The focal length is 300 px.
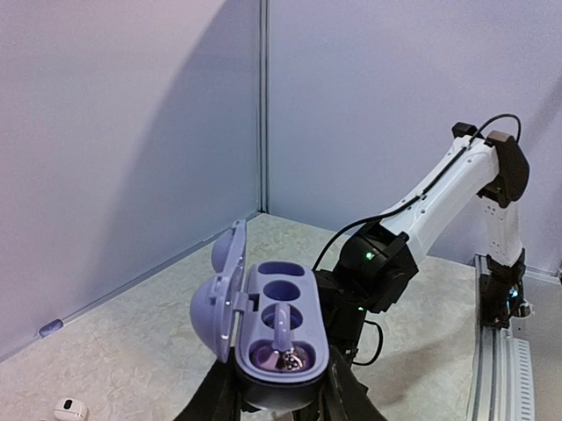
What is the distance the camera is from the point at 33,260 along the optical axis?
438 millimetres

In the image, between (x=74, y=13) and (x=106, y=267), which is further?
(x=106, y=267)

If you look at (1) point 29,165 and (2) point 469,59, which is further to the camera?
(2) point 469,59

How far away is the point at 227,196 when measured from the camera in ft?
3.018

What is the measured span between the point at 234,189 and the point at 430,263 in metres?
0.624

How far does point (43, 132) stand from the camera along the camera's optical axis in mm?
419

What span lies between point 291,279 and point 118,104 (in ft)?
1.975

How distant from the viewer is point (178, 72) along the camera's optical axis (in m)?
0.656

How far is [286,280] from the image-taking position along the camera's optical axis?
0.356 ft

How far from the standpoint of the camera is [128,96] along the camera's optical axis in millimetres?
559

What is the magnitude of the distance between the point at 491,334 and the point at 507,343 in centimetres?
4.0

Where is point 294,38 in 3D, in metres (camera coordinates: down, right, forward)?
(-0.524, 0.050, 0.834)

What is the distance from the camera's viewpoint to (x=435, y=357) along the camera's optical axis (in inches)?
16.89

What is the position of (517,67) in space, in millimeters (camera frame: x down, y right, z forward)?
(-346, 600, 527)

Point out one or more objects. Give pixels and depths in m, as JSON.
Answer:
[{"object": "lilac charging case", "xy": [316, 334], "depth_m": 0.084}, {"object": "seated earbud", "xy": [285, 358], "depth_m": 0.075}]

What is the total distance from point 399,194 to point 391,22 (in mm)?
492

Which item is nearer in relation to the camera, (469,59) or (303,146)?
(469,59)

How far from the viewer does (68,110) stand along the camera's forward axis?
453 millimetres
